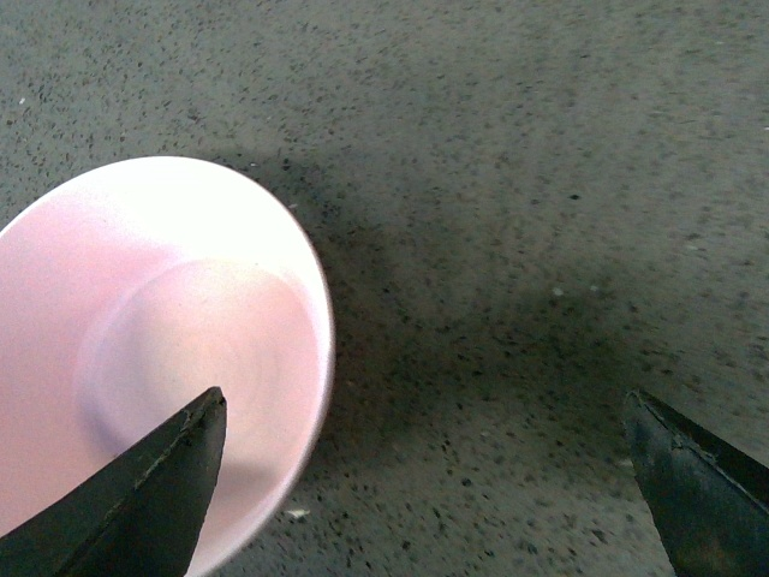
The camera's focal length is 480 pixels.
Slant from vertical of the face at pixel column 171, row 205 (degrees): 14
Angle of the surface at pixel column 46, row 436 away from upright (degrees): 35
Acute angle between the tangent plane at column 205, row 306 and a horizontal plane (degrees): 2
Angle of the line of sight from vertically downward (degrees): 21
